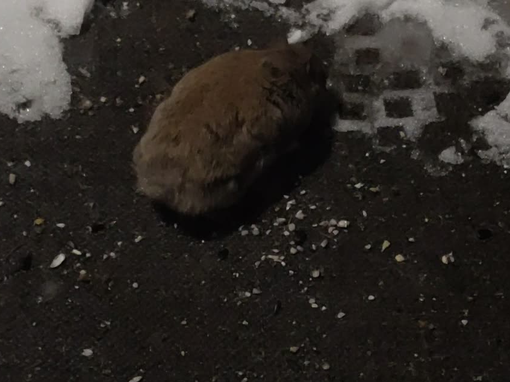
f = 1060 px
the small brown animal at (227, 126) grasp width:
5.6 centimeters
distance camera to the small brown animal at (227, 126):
47.4 centimeters
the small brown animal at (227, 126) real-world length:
10.0 centimeters
